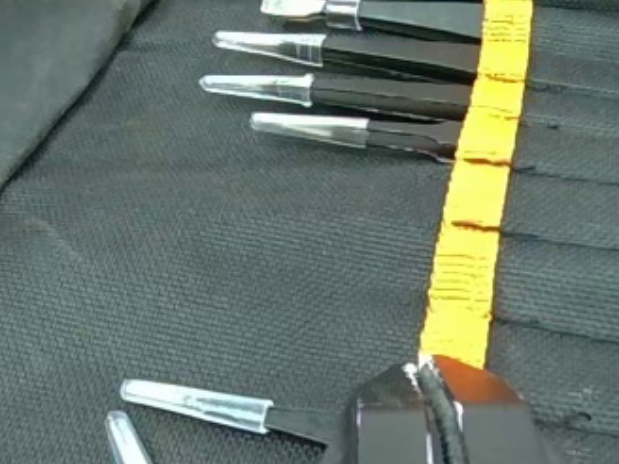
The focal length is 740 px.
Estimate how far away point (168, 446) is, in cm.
10.8
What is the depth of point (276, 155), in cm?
14.5
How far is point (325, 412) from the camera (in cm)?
10.7
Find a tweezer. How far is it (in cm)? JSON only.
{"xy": [438, 19], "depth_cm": 16.3}
